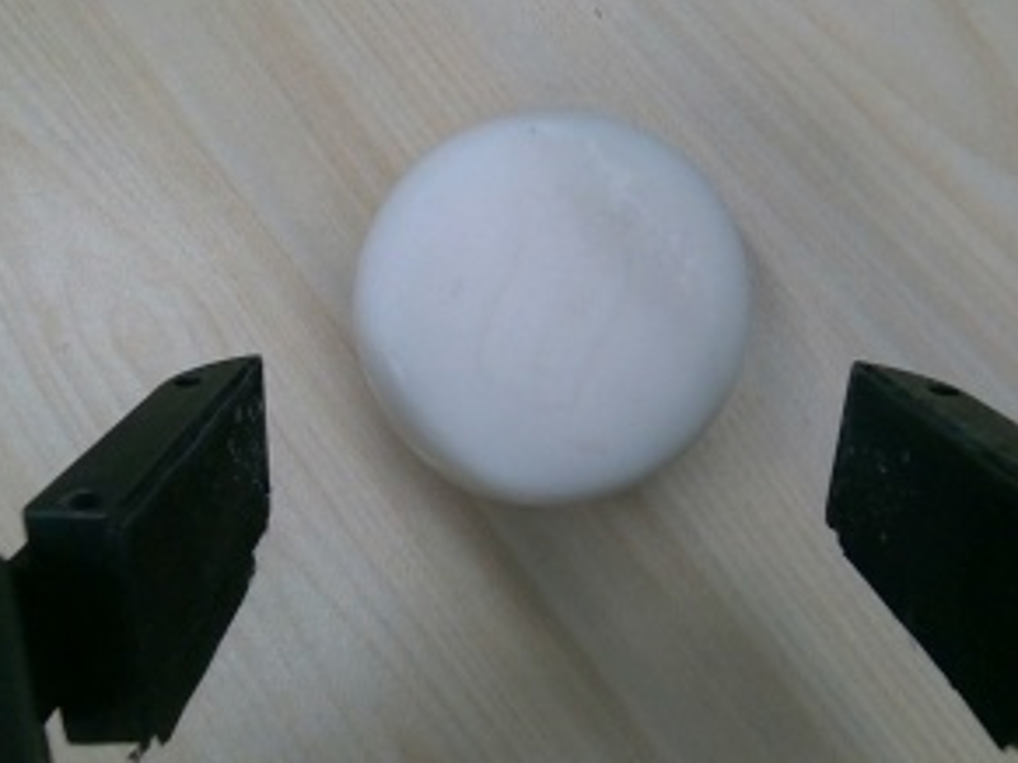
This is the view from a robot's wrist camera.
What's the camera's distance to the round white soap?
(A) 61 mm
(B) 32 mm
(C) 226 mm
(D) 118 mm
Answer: (D)
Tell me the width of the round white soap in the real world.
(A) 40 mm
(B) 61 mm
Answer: (B)
